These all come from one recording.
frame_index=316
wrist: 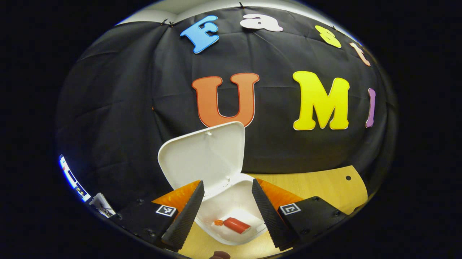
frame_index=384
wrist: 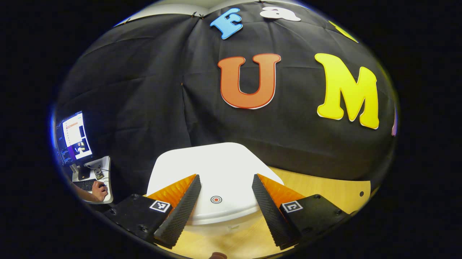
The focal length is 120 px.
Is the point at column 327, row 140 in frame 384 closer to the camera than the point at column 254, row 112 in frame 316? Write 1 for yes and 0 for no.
1
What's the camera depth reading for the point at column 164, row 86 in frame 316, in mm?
529
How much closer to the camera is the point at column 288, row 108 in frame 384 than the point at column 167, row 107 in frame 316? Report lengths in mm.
168
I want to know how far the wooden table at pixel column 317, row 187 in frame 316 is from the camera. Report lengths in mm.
429
